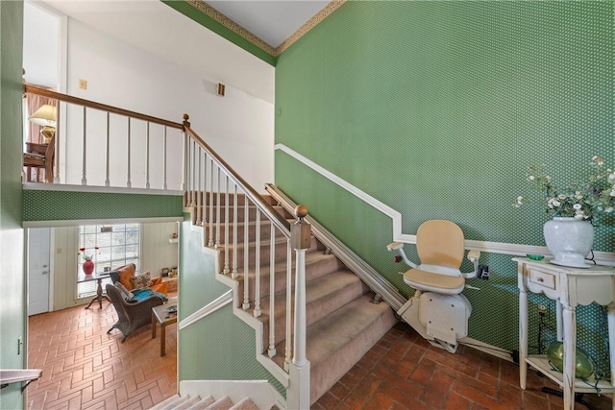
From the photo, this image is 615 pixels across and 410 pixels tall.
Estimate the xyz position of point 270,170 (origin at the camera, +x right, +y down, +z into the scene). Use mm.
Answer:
(-826, -772, 5203)

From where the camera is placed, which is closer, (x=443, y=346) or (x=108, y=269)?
(x=443, y=346)

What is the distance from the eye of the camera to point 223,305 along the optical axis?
6.77 ft

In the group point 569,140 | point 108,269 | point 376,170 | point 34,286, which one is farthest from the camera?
point 108,269

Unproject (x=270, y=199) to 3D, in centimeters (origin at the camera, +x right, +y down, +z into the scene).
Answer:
(-59, -9, 372)

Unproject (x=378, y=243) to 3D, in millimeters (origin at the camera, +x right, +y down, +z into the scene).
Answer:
(784, 427, 2588)

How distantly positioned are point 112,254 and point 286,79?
624 centimetres

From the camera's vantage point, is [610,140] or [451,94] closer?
[610,140]

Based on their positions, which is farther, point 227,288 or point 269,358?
point 227,288

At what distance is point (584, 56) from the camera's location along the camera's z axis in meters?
1.59

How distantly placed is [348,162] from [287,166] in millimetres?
1068

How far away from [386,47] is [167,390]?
5080 mm

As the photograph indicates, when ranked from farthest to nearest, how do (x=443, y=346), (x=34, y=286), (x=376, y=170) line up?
(x=34, y=286), (x=376, y=170), (x=443, y=346)

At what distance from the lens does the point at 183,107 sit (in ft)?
13.0

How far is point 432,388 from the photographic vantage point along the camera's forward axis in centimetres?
158

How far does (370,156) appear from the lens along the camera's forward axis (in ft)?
8.75

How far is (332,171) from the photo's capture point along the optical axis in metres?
3.01

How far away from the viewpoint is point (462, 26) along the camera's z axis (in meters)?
2.07

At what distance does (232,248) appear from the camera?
2.15 metres

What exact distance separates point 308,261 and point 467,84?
2.22 meters

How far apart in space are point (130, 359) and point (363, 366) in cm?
406

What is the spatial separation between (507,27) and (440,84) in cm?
56

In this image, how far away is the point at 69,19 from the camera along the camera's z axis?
302cm
